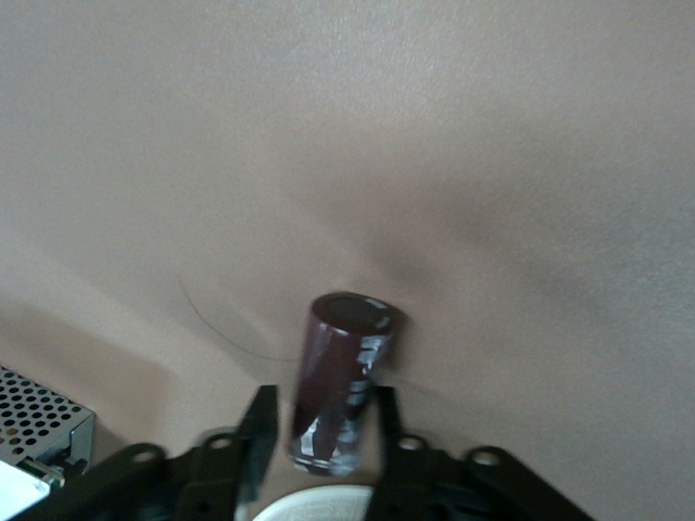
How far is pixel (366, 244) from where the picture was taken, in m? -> 0.149
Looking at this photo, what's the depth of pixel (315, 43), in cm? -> 13.3
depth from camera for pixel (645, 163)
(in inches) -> 4.7
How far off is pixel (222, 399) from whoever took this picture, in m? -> 0.188
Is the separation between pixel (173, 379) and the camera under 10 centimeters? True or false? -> False.
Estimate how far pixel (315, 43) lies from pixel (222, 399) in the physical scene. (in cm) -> 14.9
